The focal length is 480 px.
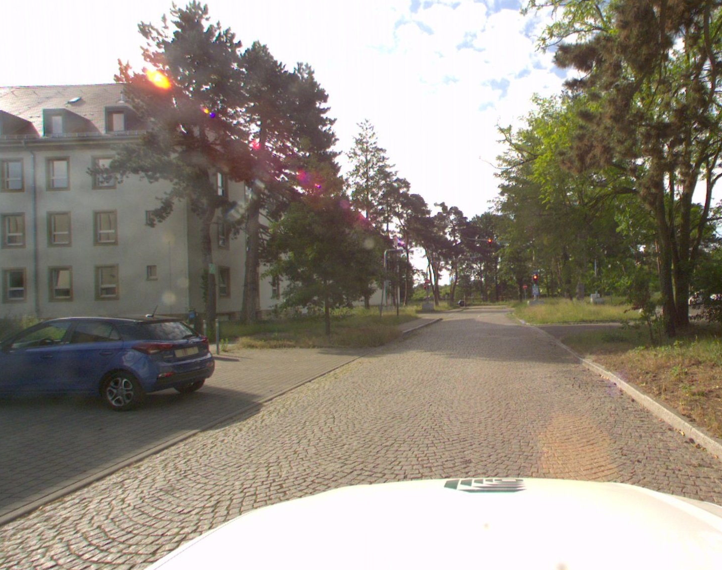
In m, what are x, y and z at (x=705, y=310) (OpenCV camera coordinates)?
(9.97, 0.73, 12.10)

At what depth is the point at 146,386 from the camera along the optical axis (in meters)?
8.55

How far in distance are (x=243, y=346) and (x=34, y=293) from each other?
23.5 m

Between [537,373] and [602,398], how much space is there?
8.09 feet

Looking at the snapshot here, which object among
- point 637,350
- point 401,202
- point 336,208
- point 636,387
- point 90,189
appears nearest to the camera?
point 636,387

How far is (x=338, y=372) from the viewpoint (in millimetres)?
11550

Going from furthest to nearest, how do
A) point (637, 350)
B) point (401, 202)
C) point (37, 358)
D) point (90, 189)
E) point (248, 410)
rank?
point (401, 202), point (90, 189), point (637, 350), point (37, 358), point (248, 410)

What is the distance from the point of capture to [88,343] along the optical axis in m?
9.08

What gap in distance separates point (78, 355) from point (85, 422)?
1.31 meters

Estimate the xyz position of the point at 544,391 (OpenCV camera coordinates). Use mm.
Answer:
(2962, 1694, 7295)

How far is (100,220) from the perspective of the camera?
36891 mm

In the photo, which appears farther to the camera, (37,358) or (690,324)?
(690,324)

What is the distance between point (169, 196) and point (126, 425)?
26.6 meters

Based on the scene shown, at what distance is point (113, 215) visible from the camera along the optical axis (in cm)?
3510

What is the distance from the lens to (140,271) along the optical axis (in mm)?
34575

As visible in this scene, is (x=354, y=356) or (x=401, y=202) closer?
(x=354, y=356)

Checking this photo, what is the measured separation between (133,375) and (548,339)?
13.2 meters

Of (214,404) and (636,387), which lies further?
(214,404)

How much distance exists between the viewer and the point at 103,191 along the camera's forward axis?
3534 cm

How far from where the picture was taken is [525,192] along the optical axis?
14.2 metres

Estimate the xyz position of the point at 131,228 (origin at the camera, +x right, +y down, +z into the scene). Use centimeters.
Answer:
(-1361, -346, 3481)

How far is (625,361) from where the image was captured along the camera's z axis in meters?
8.57

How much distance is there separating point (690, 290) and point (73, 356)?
1428 centimetres
